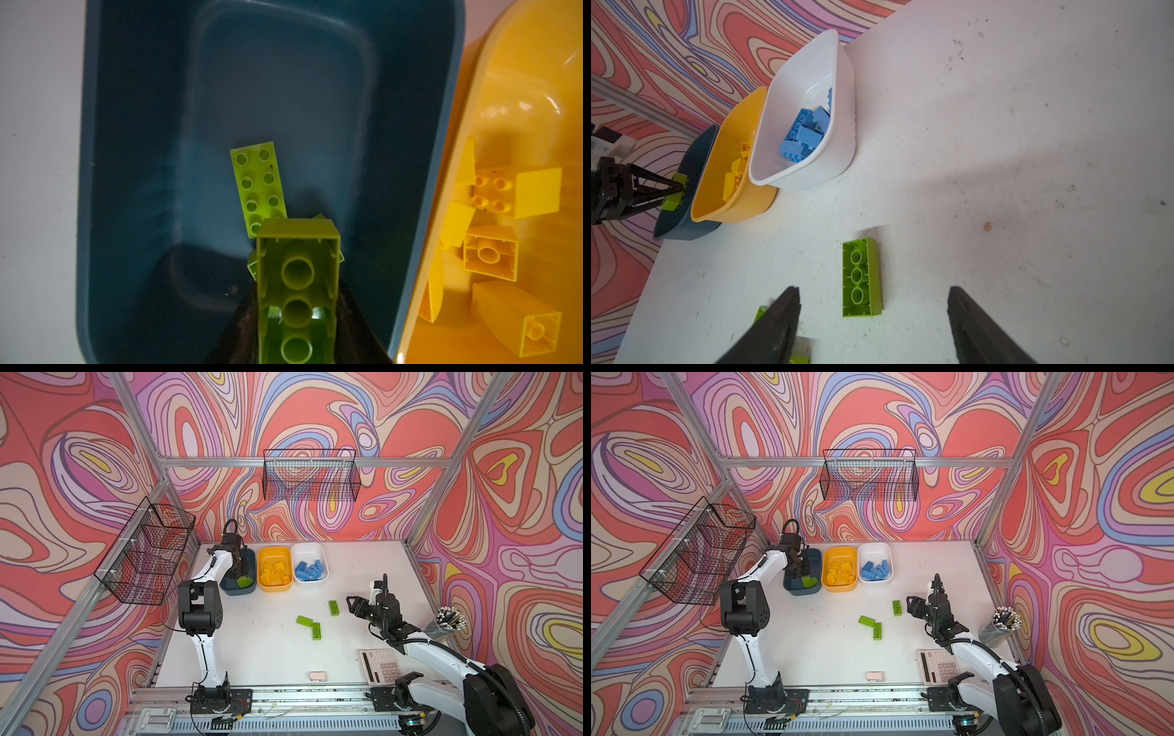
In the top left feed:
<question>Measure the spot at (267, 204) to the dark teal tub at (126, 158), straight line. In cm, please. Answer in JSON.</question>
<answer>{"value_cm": 8.5}</answer>
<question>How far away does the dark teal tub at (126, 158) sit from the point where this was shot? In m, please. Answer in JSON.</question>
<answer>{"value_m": 0.104}</answer>
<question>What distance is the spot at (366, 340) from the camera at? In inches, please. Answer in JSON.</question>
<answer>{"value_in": 2.4}</answer>
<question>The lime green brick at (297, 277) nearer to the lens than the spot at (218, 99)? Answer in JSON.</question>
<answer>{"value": true}</answer>
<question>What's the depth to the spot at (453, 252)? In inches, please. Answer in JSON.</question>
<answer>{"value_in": 7.2}</answer>
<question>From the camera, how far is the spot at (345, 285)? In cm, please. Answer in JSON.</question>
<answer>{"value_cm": 16.8}</answer>
